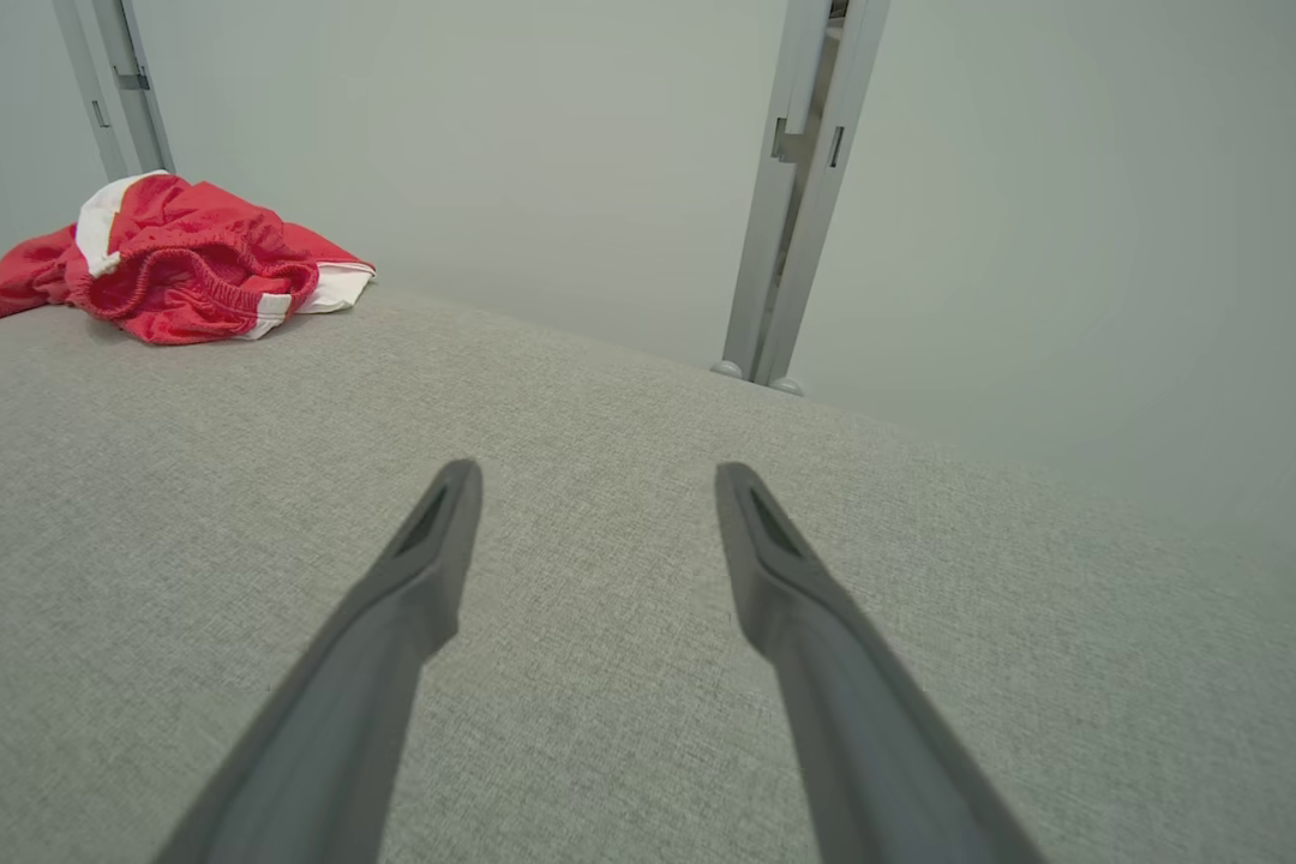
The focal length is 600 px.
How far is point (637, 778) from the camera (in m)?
0.175
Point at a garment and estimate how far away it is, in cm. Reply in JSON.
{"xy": [179, 262], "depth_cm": 40.4}
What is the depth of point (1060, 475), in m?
0.332
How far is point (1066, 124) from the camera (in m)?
0.469
